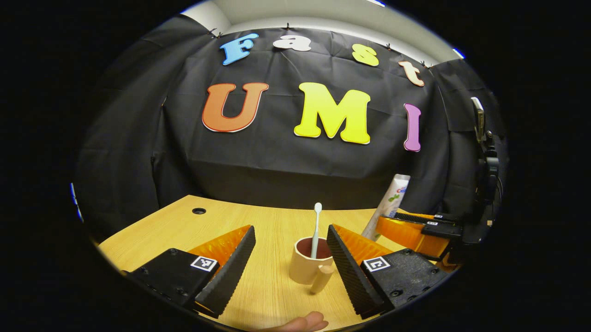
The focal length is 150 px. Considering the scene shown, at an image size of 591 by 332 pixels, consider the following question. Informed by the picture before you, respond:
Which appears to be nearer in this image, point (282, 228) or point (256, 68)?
point (282, 228)

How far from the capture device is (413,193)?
1.835 feet

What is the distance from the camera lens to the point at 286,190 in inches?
22.28

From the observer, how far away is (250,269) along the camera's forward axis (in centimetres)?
21.9

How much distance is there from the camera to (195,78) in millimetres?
486

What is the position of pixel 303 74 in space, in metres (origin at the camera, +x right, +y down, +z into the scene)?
(0.045, -0.504, 0.541)

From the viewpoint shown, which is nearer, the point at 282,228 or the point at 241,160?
the point at 282,228

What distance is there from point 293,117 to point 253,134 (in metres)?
0.176

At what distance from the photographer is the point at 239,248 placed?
9.4 cm

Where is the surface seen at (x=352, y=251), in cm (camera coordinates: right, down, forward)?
(4.4, 6.9, 8.9)

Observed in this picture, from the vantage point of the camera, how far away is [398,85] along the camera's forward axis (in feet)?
1.761

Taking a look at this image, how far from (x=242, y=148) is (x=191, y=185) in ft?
1.065

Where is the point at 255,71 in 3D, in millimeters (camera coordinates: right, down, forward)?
(-181, -537, 531)

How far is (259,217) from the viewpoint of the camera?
461mm

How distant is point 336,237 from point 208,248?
0.108 meters

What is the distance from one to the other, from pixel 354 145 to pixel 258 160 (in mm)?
392

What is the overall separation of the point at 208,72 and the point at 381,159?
980mm

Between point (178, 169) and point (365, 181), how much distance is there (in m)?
0.852

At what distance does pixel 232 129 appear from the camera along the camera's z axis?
21.46 inches

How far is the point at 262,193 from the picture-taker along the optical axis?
56.7cm

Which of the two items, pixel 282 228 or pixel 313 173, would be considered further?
pixel 313 173
